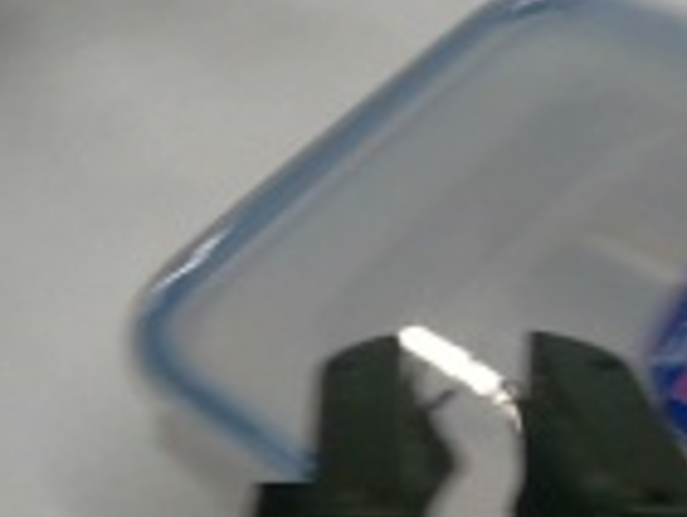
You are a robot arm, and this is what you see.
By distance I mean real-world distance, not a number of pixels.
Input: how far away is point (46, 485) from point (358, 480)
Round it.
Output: 0.18 m
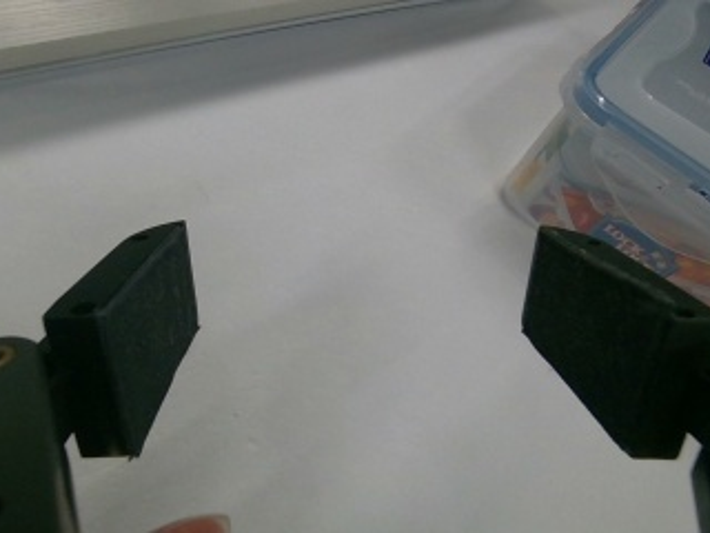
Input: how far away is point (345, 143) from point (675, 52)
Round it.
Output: 0.15 m
